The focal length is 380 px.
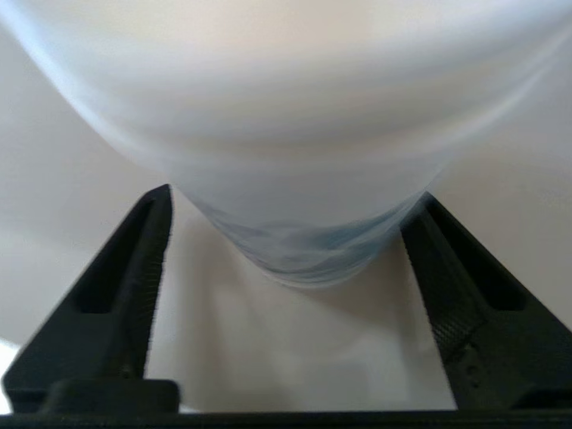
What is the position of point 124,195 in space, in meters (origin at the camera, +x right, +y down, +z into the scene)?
(-0.068, -0.008, 0.159)

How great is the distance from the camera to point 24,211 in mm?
159

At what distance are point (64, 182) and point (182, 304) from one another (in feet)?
0.266

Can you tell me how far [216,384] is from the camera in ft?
0.408

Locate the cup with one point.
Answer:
(288, 118)

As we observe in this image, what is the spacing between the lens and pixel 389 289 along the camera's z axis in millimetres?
133

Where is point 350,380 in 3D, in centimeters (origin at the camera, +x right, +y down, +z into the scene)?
(1.9, 5.1, 12.1)

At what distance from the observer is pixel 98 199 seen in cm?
15.9

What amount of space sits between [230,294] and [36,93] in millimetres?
151

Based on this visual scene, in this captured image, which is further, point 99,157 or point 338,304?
point 99,157

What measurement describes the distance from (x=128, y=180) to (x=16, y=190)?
0.054 metres

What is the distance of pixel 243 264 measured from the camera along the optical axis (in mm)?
141

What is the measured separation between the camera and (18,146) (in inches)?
6.92

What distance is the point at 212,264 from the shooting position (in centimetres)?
14.1

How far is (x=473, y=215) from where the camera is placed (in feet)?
0.465

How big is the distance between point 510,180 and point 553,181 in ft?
0.044

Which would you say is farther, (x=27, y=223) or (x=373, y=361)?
(x=27, y=223)
